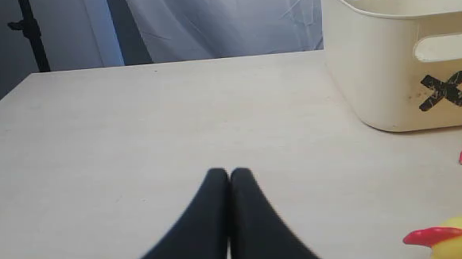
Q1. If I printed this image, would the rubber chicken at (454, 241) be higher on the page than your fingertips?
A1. no

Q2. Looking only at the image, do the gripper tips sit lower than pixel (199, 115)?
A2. yes

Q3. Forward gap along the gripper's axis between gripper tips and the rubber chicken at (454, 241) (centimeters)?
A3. roughly 11.1 cm

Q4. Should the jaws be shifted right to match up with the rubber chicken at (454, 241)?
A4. yes

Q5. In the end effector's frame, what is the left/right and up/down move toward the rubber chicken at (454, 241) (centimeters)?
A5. 15.1 cm to the right and 11.6 cm down

